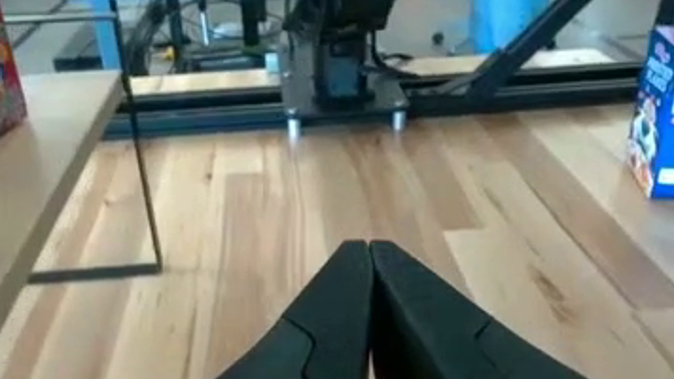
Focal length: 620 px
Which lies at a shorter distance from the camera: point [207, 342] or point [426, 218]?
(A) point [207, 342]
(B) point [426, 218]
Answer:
A
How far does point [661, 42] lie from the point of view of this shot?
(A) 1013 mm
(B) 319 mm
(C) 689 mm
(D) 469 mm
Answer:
D
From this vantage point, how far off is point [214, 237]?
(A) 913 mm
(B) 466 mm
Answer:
B
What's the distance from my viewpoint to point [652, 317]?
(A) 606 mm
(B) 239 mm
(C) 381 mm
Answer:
C
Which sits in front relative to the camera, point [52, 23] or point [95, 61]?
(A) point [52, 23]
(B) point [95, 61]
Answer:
B
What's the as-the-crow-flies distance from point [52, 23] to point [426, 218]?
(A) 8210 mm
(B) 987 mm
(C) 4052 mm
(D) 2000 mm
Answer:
C
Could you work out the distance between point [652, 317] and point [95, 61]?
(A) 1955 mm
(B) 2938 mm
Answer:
A
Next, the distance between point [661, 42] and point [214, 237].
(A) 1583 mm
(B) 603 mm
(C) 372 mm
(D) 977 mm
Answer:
C
